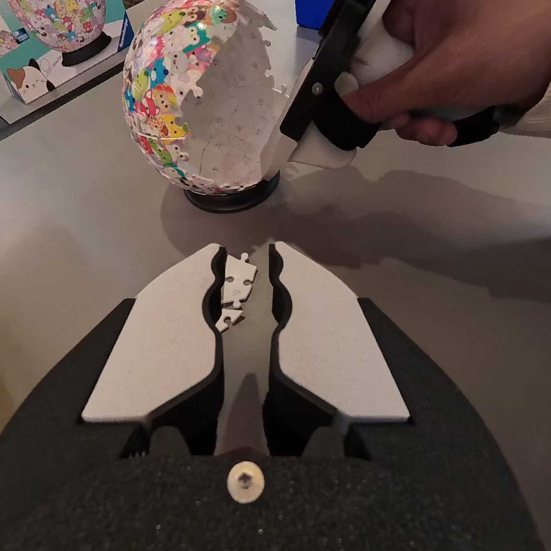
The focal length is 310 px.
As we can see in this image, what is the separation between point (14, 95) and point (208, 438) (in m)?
0.50

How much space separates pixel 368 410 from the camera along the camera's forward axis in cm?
6.6

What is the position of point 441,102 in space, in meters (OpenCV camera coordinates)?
(0.089, -0.094, 0.172)

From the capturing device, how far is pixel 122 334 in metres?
0.08

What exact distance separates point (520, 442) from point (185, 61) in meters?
0.27

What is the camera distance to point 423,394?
70 mm

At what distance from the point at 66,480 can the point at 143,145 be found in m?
0.20

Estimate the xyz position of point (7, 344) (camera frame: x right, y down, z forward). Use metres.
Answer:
(-0.197, 0.050, 0.210)

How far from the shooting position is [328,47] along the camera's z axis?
153 mm

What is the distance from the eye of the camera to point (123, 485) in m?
0.05

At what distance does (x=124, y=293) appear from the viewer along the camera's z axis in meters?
0.23

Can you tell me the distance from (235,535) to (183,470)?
0.040 ft

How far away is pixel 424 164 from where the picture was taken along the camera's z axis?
0.916 ft

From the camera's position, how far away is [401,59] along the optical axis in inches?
7.11

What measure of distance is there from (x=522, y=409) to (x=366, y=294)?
10.1 cm

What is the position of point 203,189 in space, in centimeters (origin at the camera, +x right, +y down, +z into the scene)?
(-5.4, -6.4, 22.2)

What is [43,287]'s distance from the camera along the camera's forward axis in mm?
233

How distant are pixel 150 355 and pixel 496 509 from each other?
0.07 m
